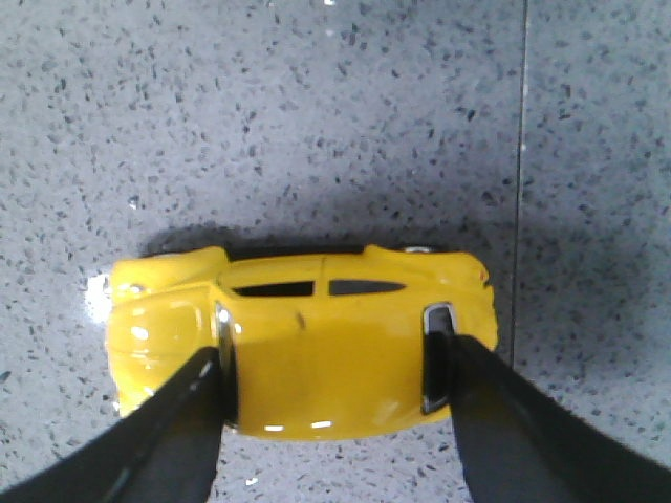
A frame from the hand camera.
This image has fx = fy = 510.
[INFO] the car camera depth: 11 centimetres
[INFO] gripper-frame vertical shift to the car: 1 centimetre up
